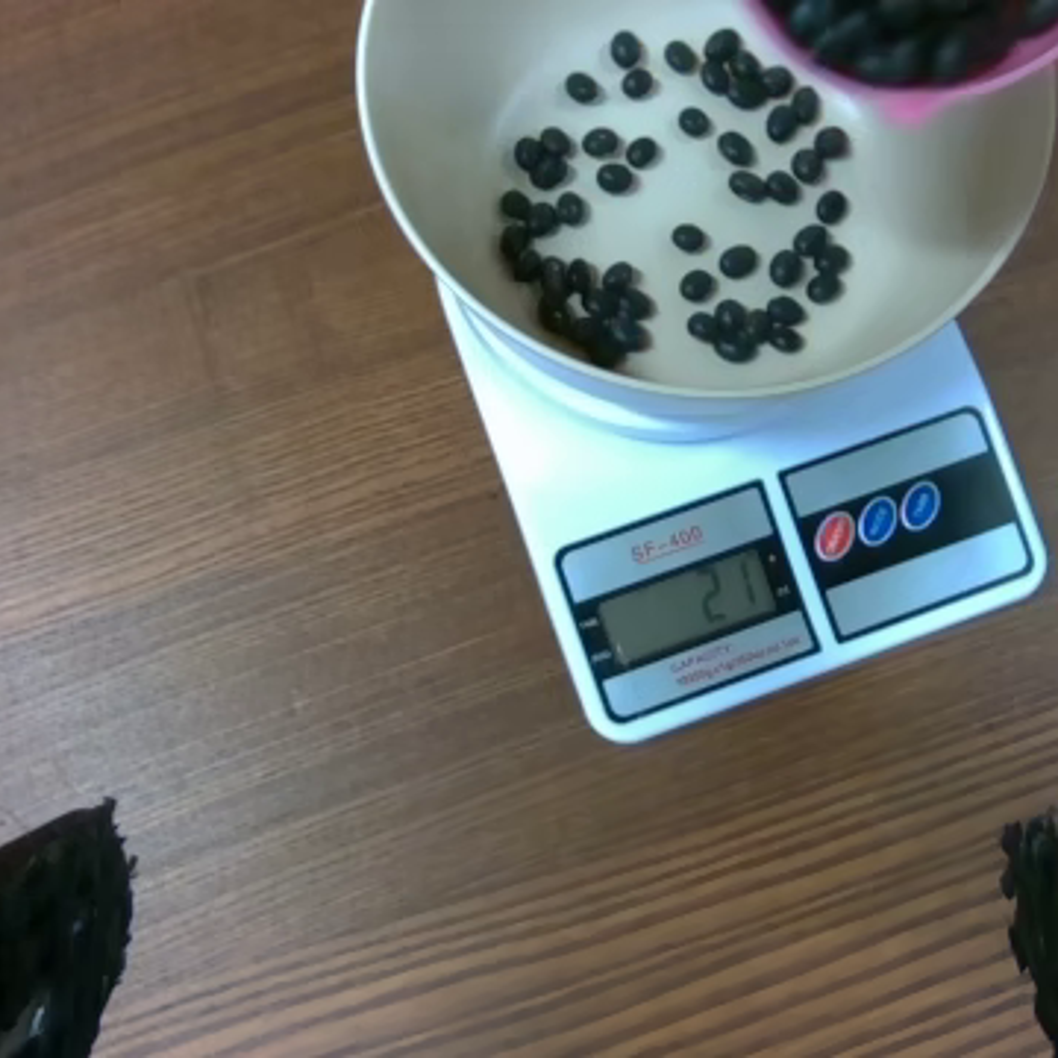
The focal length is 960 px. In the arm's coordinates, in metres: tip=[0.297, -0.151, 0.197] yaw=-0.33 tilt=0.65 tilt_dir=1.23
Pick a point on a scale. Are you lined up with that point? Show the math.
Scale: at (750, 556)
Where the gripper would land if lowered straight down: (588, 768)
Gap right in the picture ≈ 0.049 m
Gap up in the picture ≈ 0.064 m
Picture right, in the arm's axes = (cos(yaw), sin(yaw)) = (cos(-0.33), sin(-0.33)) = (0.946, -0.324)
Picture up, in the arm's axes = (-sin(yaw), cos(yaw)) = (0.324, 0.946)
Move = gap right × picture right + gap up × picture up = 0.049 × (0.946, -0.324) + 0.064 × (0.324, 0.946) = (0.067, 0.045) m
Target = tip + move = (0.297, -0.151) + (0.067, 0.045) = (0.364, -0.106) m
Distance to move = √(0.067² + 0.045²) = 0.081 m
Lined up (within 0.02 m)? 0.081 ≥ 0.02, so no
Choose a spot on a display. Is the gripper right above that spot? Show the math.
Display: at (703, 601)
Where the gripper would land if lowered straight down: (588, 768)
Gap right in the picture ≈ 0.034 m
Gap up in the picture ≈ 0.051 m
Picture right, in the arm's axes = (cos(yaw), sin(yaw)) = (cos(-0.33), sin(-0.33)) = (0.946, -0.324)
Picture up, in the arm's axes = (-sin(yaw), cos(yaw)) = (0.324, 0.946)
Move = gap right × picture right + gap up × picture up = 0.034 × (0.946, -0.324) + 0.051 × (0.324, 0.946) = (0.049, 0.037) m
Target = tip + move = (0.297, -0.151) + (0.049, 0.037) = (0.346, -0.114) m
Distance to move = √(0.049² + 0.037²) = 0.061 m
Lined up (within 0.02 m)? 0.061 ≥ 0.02, so no
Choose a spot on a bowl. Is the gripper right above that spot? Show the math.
Bowl: at (462, 60)
Where the gripper would land if lowered straight down: (588, 768)
Gap right in the picture ≈ -0.037 m
Gap up in the picture ≈ 0.199 m
Picture right, in the arm's axes = (cos(yaw), sin(yaw)) = (cos(-0.33), sin(-0.33)) = (0.946, -0.324)
Picture up, in the arm's axes = (-sin(yaw), cos(yaw)) = (0.324, 0.946)
Move = gap right × picture right + gap up × picture up = -0.037 × (0.946, -0.324) + 0.199 × (0.324, 0.946) = (0.029, 0.200) m
Target = tip + move = (0.297, -0.151) + (0.029, 0.200) = (0.326, 0.049) m
Distance to move = √(0.029² + 0.200²) = 0.202 m
Lined up (within 0.02 m)? 0.202 ≥ 0.02, so no
